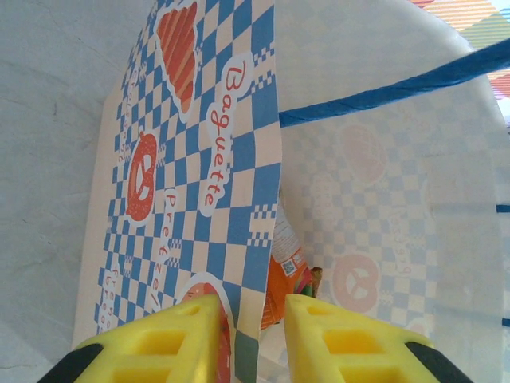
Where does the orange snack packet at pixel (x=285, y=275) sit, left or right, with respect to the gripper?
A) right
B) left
A)
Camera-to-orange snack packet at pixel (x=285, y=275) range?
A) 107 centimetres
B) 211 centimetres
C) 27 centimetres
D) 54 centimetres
C)
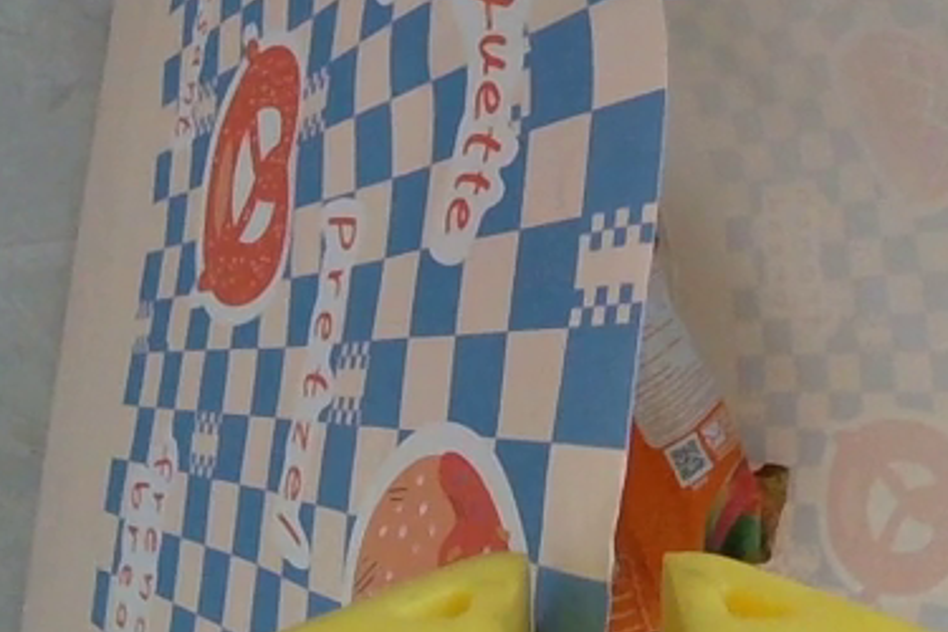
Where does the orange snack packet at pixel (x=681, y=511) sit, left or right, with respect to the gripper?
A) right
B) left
A)
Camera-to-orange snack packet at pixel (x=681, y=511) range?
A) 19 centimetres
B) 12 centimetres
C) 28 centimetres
C)
